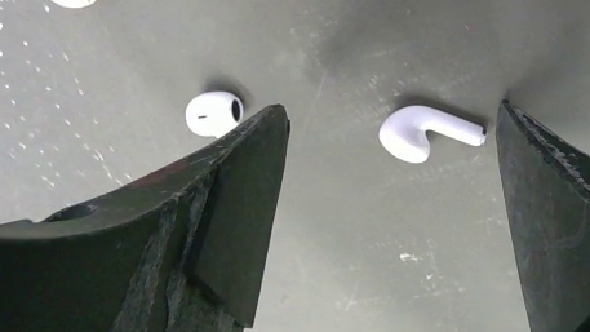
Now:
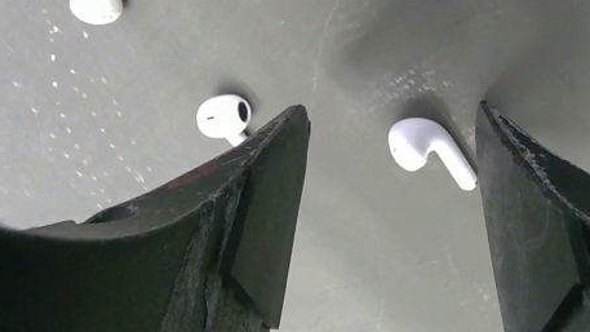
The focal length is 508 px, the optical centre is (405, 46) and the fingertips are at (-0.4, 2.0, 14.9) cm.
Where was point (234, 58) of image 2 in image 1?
[230, 54]
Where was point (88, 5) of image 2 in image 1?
out of view
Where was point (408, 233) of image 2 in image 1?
[391, 218]
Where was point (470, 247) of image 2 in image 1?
[454, 238]
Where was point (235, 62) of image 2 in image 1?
[231, 58]
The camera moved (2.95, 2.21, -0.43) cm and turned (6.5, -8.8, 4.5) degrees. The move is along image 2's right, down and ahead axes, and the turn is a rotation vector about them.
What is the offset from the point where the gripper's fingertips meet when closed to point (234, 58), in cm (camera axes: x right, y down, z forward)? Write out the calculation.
In image 1: (230, 54)
Lens distortion: small
Without the rotation = (230, 54) rotated by (-6.5, 8.8, -4.5) degrees = (316, 121)
Shift in x = 316 − 234 = 82 px
Pixels from centre = 316 − 405 = -89 px
Depth = (focal length × move right − pixels from centre × move ahead) ÷ shift = (508 × 2.95 − (-89) × (-0.43)) ÷ 82 = (1498.6 − 38.27) ÷ 82 = 1460.33 ÷ 82 = 17.8 cm
Right of the camera = (x − centre x) × depth ÷ focal length = (234 − 405) × 17.8 ÷ 508 = -6.0 cm
Down from the camera = (y − centre y) × depth ÷ focal length = (58 − 46) × 17.8 ÷ 508 = 0.4 cm
From the fingertips = (right, down, depth) − fingertips = (-6.0, 0.4, 17.8) − (-0.4, 2.0, 14.9) = (-5.6, -1.6, 2.9) cm
Between the fingers? no
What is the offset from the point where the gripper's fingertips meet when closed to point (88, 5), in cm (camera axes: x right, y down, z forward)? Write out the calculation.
In image 1: out of view, so can't triangulate
Estimated depth ≈ 17.9 cm
Right of the camera = (x − centre x) × depth ÷ focal length = (88 − 405) × 17.9 ÷ 508 = -11.2 cm
Down from the camera = (y − centre y) × depth ÷ focal length = (5 − 46) × 17.9 ÷ 508 = -1.4 cm
From the fingertips = (right, down, depth) − fingertips = (-11.2, -1.4, 17.9) − (-0.4, 2.0, 14.9) = (-10.8, -3.4, 3.0) cm
Between the fingers? no
